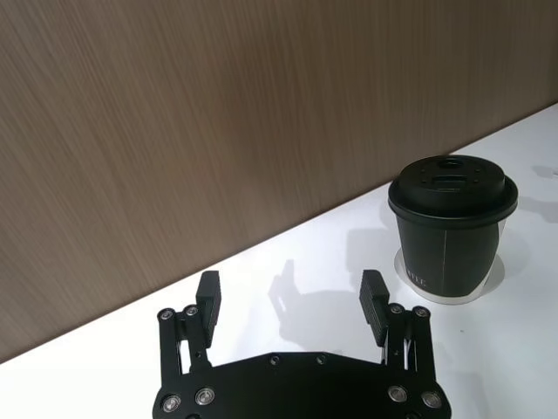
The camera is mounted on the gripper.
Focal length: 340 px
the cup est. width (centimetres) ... 8.6
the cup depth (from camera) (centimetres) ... 22.7
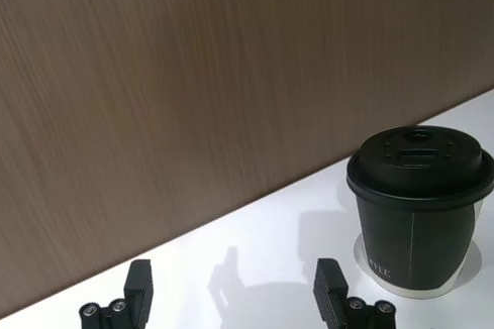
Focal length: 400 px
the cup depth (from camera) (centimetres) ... 22.7
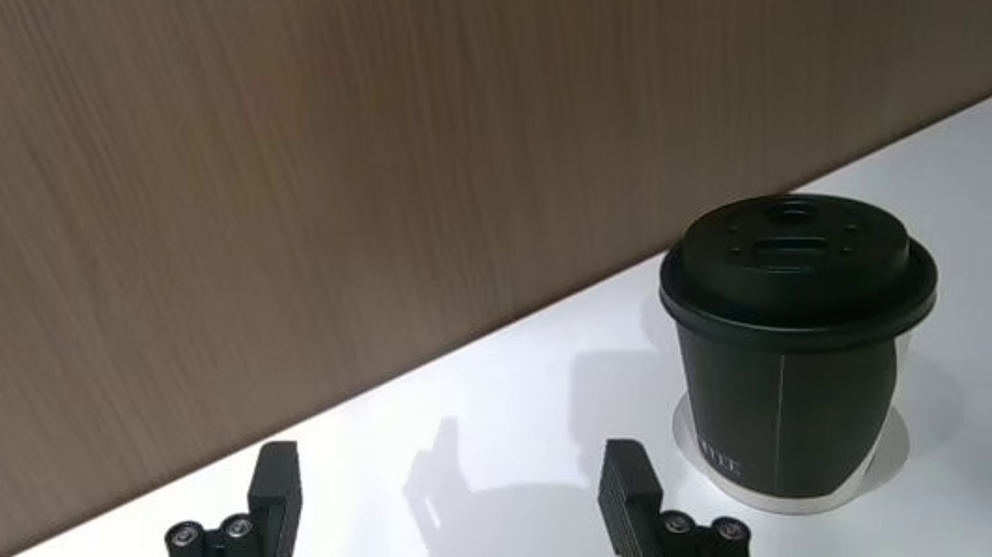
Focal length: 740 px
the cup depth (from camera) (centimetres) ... 22.7
